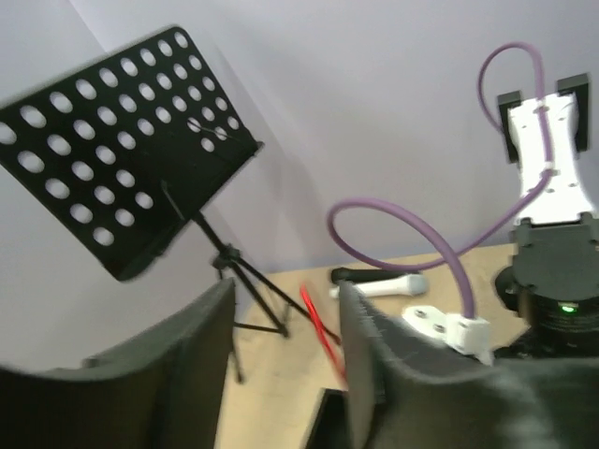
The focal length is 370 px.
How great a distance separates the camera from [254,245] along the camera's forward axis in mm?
1145

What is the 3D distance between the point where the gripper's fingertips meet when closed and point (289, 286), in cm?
92.7

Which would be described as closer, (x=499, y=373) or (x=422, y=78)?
(x=499, y=373)

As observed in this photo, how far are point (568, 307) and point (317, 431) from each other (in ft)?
1.730

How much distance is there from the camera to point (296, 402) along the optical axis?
756 mm

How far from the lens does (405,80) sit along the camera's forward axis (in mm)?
697

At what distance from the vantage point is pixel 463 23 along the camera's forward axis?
0.608 metres

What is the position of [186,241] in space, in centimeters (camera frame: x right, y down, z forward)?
(-31.1, 3.8, 95.4)

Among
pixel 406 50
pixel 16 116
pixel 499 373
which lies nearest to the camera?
pixel 499 373

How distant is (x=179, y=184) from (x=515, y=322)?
66.8 centimetres

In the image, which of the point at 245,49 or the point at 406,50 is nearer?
the point at 406,50

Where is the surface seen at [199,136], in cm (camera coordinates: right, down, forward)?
(-19.5, -16.8, 67.1)

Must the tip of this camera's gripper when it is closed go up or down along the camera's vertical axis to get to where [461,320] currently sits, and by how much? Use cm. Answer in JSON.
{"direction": "down", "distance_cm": 2.9}

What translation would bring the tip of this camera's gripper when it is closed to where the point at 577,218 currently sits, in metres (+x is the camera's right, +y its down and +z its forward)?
(0.243, -0.032, 0.164)

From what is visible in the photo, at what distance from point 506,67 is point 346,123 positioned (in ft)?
1.023

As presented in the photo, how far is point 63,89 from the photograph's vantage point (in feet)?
1.647

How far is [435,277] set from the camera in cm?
85.2

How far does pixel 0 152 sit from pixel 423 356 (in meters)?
0.552

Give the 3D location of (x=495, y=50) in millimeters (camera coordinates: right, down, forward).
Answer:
(326, -303, 619)

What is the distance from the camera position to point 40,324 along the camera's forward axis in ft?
2.101

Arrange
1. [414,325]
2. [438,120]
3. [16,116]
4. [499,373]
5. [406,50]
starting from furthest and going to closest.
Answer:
1. [438,120]
2. [406,50]
3. [16,116]
4. [414,325]
5. [499,373]

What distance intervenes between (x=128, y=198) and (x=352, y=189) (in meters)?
0.517

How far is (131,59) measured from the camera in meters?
0.584

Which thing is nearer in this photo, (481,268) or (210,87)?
(210,87)

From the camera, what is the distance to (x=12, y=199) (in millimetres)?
633

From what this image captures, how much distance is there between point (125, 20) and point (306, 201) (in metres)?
0.578

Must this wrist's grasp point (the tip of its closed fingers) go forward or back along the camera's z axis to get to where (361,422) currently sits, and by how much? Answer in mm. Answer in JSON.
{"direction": "back", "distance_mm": 49}
